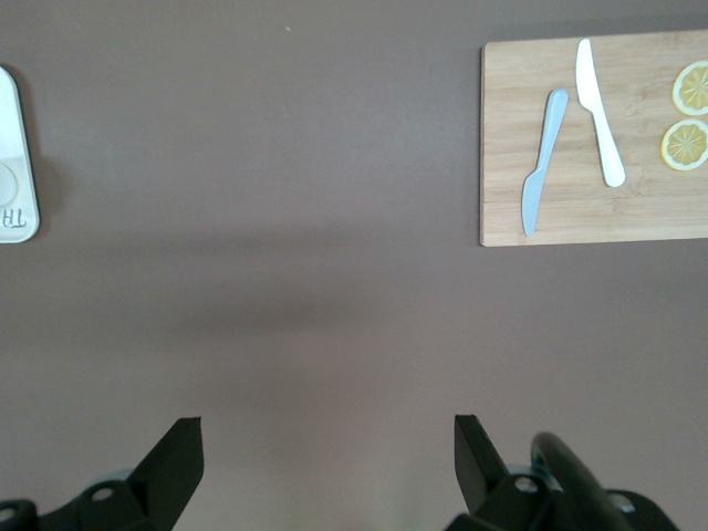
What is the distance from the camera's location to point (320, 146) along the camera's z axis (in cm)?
53.0

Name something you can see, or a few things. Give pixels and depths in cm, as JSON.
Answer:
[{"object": "tray", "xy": [17, 122], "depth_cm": 52.4}, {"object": "bamboo cutting board", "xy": [631, 210], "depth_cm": 52.6}]

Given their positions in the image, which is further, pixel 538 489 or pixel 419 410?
pixel 419 410

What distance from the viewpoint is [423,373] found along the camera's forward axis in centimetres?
58.9

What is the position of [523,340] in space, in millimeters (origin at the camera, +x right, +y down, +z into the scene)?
(225, 98, 575)

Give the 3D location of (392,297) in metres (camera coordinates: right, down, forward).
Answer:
(0.047, 0.039, 0.567)

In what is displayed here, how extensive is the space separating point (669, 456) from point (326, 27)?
742mm

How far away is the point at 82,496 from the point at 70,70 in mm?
582

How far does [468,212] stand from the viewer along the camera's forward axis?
0.543 m

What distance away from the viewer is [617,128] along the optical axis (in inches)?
19.96

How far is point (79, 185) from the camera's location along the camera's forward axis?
0.546m

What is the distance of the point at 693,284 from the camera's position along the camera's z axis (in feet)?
1.817

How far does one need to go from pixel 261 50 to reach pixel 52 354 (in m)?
0.502

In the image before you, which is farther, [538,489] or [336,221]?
[336,221]

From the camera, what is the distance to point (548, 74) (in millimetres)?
497

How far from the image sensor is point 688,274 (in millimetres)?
551

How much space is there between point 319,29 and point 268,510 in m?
0.667

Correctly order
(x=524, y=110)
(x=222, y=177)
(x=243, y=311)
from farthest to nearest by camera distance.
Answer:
(x=243, y=311)
(x=222, y=177)
(x=524, y=110)
